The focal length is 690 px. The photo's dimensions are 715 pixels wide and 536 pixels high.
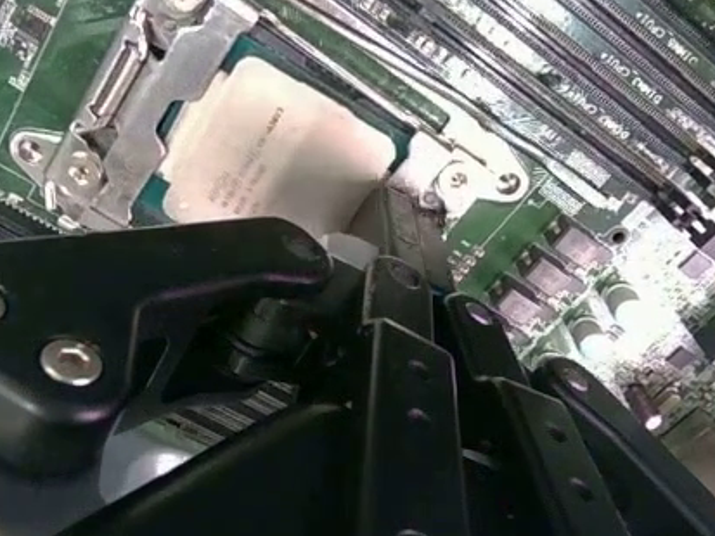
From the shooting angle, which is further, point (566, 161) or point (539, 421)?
point (566, 161)

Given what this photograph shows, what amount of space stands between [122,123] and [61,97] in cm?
1.7

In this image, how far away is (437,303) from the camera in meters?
0.134

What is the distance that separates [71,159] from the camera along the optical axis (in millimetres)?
151

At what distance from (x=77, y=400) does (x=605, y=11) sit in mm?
126

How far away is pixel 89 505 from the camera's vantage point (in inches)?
2.79

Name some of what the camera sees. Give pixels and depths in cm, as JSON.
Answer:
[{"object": "cpu", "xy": [265, 140], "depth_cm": 14.8}, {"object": "metal-framed socket", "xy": [170, 18], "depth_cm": 13.8}]

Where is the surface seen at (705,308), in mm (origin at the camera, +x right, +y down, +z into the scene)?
(92, 11, 181)

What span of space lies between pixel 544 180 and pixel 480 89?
0.028 m

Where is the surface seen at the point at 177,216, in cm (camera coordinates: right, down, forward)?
(-4.1, -1.2, 15.7)

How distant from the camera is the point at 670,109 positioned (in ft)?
0.495

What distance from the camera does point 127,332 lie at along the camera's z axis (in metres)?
0.080

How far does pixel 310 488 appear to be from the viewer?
0.077m

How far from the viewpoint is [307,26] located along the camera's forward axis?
14.0 centimetres

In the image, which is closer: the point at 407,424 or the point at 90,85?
the point at 407,424

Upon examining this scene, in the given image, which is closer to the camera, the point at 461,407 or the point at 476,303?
the point at 461,407

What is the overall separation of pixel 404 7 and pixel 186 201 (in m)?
0.063

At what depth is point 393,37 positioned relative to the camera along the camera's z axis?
0.143 meters
